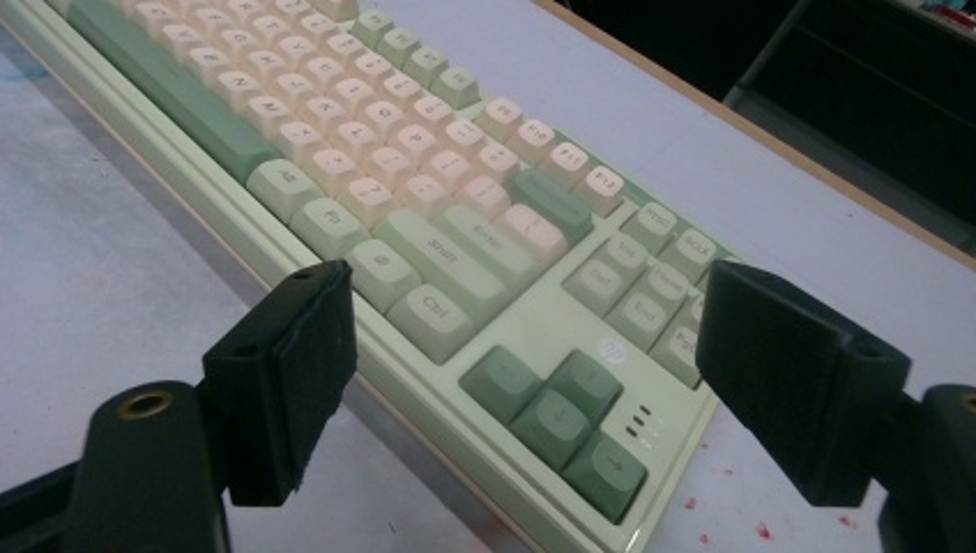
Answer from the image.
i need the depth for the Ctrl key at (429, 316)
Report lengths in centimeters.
15 centimeters

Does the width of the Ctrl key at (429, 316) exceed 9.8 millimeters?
Yes

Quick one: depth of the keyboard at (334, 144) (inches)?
8 inches

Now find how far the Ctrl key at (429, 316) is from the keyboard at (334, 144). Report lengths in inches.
3 inches

